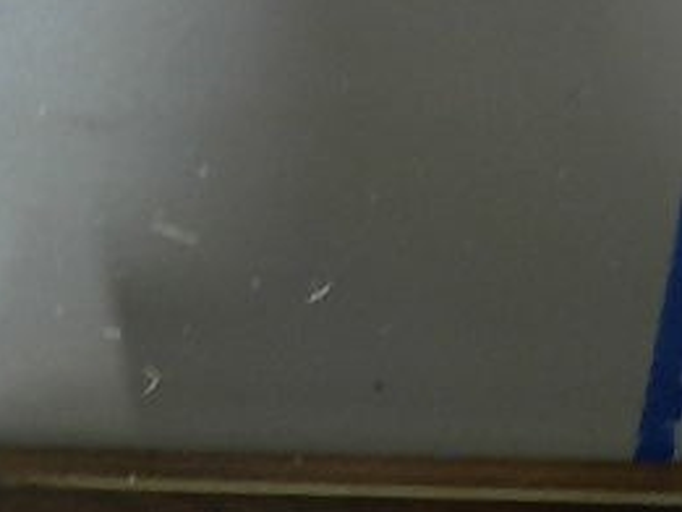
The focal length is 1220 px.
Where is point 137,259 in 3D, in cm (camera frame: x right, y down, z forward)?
(-4.6, 0.1, 28.0)

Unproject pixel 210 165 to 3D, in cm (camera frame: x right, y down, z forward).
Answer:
(-2.8, -1.9, 26.5)

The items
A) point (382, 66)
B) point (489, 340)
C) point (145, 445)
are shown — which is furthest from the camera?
point (145, 445)

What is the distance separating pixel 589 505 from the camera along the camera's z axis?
28.5 cm

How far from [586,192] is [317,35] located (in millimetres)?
66

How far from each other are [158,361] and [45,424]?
3.7 centimetres

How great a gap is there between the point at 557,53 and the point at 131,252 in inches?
4.09

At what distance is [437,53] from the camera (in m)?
0.248

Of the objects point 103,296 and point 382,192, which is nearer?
point 382,192

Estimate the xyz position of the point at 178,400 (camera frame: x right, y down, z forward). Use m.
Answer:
(-0.040, 0.036, 0.300)

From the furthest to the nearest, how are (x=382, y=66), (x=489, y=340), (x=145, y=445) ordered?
(x=145, y=445)
(x=489, y=340)
(x=382, y=66)

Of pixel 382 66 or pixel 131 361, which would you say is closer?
pixel 382 66

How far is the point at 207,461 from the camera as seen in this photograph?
0.990 feet

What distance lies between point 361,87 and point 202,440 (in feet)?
0.342

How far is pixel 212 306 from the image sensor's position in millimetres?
284

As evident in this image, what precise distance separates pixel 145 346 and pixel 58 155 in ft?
0.170

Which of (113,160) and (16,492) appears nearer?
(113,160)

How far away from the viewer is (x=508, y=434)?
29.7 centimetres

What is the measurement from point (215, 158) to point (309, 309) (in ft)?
0.140

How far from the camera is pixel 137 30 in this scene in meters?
0.251

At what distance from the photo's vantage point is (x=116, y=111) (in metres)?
0.260

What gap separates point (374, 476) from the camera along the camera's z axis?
294 millimetres

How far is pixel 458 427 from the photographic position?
297 millimetres
